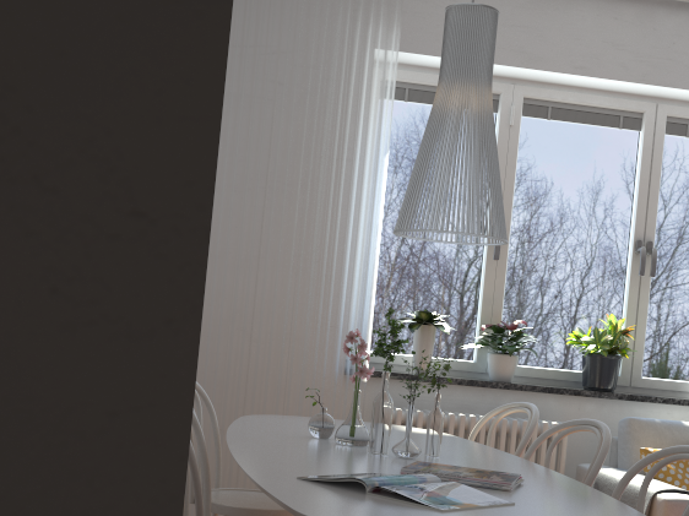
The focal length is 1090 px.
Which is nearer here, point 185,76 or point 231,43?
point 185,76

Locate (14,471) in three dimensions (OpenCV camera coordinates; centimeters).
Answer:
(-10, 6, 32)

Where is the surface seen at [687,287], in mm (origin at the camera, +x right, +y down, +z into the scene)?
(1765, 154, 5630)

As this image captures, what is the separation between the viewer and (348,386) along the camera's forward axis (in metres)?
5.00

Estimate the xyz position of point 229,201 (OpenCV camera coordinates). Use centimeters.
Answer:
(-52, -26, 499)

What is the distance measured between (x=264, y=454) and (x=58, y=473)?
2514 millimetres

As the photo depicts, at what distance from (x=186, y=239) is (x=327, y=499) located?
6.19 feet

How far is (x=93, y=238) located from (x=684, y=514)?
2.26 meters

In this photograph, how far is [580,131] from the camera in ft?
18.3

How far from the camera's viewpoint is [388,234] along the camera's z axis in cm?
541

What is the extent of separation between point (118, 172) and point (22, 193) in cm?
3

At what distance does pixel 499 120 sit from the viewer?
549 cm

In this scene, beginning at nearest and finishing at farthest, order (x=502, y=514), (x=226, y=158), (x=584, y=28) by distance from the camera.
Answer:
(x=502, y=514)
(x=226, y=158)
(x=584, y=28)

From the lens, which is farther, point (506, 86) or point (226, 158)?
point (506, 86)

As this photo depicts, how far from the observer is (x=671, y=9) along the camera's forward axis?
17.8ft

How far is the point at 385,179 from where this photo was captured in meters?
5.07

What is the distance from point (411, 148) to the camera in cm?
545

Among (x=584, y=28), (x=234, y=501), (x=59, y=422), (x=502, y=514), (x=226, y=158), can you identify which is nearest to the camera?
(x=59, y=422)

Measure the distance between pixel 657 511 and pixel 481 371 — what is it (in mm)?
1415

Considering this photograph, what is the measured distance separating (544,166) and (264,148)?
1487 mm

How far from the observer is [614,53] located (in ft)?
17.6

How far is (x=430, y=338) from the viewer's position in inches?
203

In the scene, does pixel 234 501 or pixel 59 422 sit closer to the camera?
pixel 59 422
